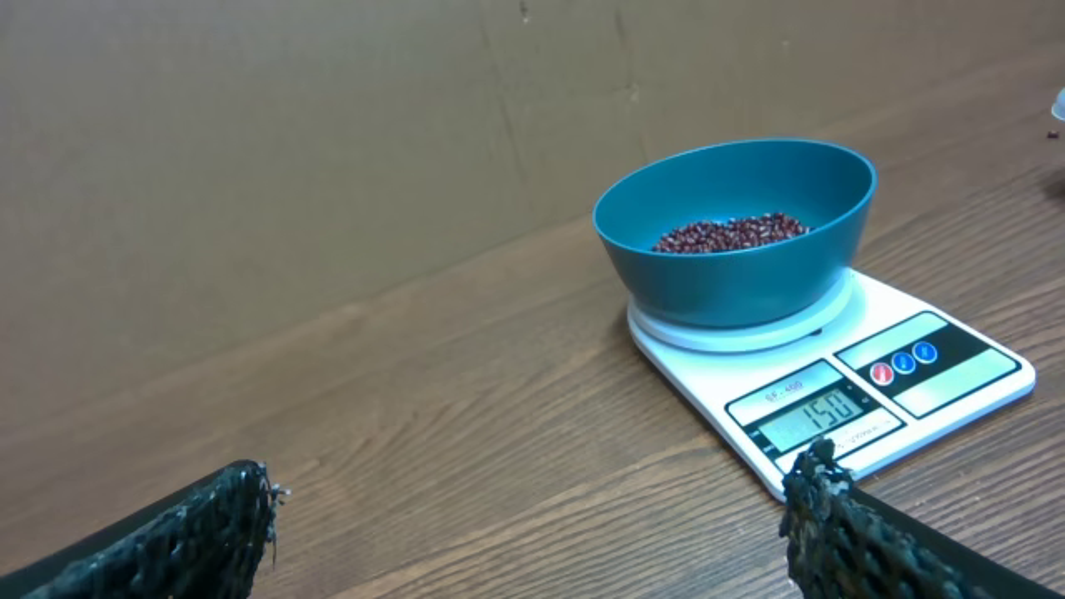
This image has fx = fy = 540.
Vertical direction in the photo, the round blue bowl seen at (801, 177) to the white rectangular digital kitchen scale seen at (867, 373): down.
To be horizontally centred in the photo, the white rectangular digital kitchen scale seen at (867, 373) would need to move left.
The direction the display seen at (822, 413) must move sideways to be horizontally centred in the image is left.
